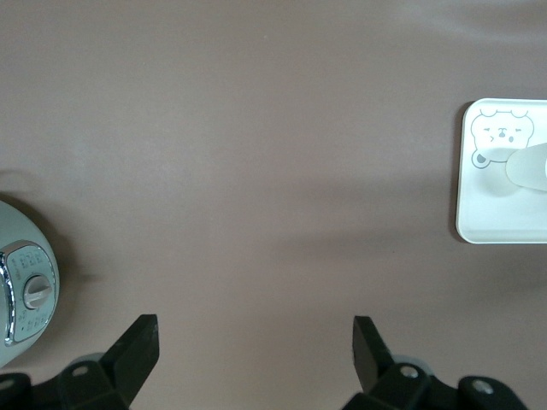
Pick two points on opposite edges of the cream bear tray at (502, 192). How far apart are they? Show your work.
Physical size ≈ 22.2 cm
Opposite edges: (501, 99), (501, 243)
Size in pixels = 243 - 99 = 144 px
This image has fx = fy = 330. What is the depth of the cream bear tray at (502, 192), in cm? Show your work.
Distance from the camera = focal length × physical size / size in pixels = 330 × 22.2 / 144 = 50.9 cm
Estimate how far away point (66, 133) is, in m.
0.466
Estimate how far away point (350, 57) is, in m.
0.482
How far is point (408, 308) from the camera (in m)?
0.528
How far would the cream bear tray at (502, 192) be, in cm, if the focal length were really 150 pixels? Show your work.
Distance from the camera = focal length × physical size / size in pixels = 150 × 22.2 / 144 = 23.1 cm
